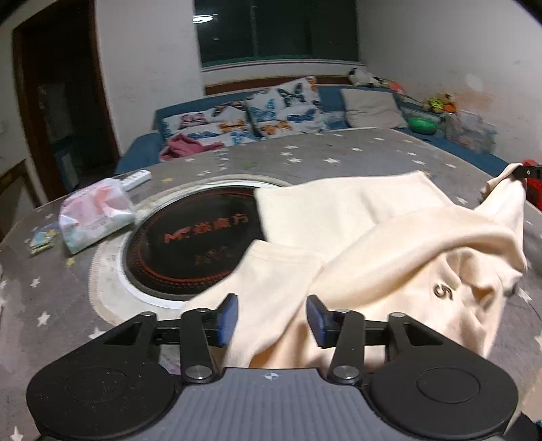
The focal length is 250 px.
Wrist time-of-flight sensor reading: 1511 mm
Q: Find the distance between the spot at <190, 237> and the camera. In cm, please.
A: around 29.7cm
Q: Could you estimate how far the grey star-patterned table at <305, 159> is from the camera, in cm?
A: around 46.2cm
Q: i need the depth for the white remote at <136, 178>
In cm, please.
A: around 44.3cm
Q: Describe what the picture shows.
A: A peach-coloured cloth lies partly over a black round shape on a grey star-patterned surface, with a blue sofa and cushions behind and a black gripper in the foreground.
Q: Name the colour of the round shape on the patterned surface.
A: Black
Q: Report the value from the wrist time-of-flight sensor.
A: 1511 mm
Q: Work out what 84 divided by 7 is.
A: 84 divided by 7 is 12.
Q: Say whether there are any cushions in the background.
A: Yes, there are.
